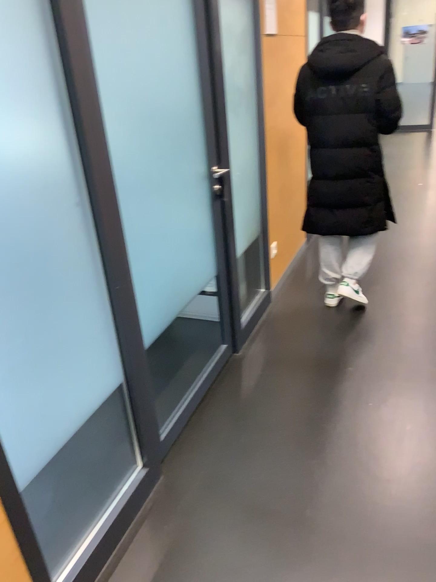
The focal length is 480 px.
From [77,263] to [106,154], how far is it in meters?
0.33

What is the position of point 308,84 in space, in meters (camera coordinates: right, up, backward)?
(0.49, 1.07, -2.57)

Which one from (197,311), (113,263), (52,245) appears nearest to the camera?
(52,245)

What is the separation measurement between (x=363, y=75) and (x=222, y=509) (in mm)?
2103

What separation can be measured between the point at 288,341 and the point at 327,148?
3.59 ft

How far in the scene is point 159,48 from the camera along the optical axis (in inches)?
66.7

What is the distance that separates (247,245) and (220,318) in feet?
1.63

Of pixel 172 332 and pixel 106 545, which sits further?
pixel 172 332

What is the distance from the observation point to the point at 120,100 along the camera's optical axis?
1.51m

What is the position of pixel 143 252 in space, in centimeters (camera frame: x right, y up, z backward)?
(-26, 11, -172)

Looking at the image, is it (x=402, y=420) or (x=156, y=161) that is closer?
(x=156, y=161)

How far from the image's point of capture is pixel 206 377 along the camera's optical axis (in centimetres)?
239

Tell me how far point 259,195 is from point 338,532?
5.85 feet

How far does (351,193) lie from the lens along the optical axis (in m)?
2.67

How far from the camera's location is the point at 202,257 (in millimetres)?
2213

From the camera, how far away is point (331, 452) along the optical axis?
195 centimetres

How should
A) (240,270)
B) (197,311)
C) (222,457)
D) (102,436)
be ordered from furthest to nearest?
(197,311) > (240,270) > (102,436) > (222,457)

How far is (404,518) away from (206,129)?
1687mm

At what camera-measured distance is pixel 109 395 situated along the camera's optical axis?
7.39 feet

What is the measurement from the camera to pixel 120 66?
149cm

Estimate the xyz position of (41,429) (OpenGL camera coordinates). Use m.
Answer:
(-0.47, -0.38, -1.28)

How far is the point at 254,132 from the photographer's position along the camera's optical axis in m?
2.62

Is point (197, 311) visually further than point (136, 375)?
Yes
